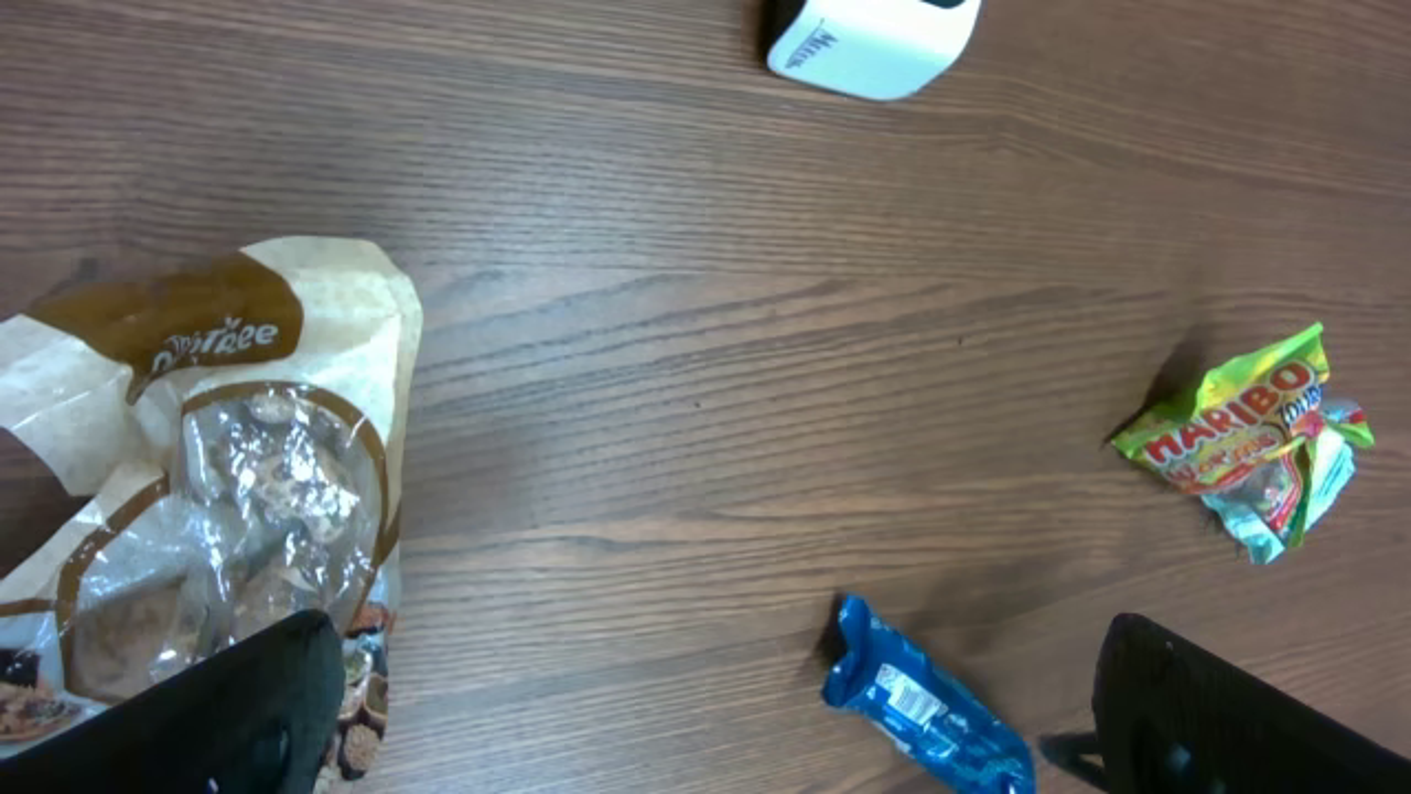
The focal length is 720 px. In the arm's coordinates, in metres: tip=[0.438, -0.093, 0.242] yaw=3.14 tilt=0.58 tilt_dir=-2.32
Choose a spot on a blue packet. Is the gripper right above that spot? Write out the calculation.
Blue packet: at (885, 684)
Spot straight below the gripper: (482, 451)
Gap right in the image ≈ 0.197 m
Gap up in the image ≈ -0.127 m
Image right, in the arm's axes = (cos(yaw), sin(yaw)) = (cos(3.14), sin(3.14)) = (-1.000, 0.002)
Image up, in the arm's axes = (-sin(yaw), cos(yaw)) = (-0.002, -1.000)
Move = gap right × image right + gap up × image up = 0.197 × (-1.000, 0.002) + (-0.127) × (-0.002, -1.000) = (-0.197, 0.127) m
Target = tip + move = (0.438, -0.093) + (-0.197, 0.127) = (0.241, 0.034) m
Distance to move = √((-0.197)² + 0.127²) = 0.234 m
Lined up (within 0.02 m)? 0.234 ≥ 0.02, so no
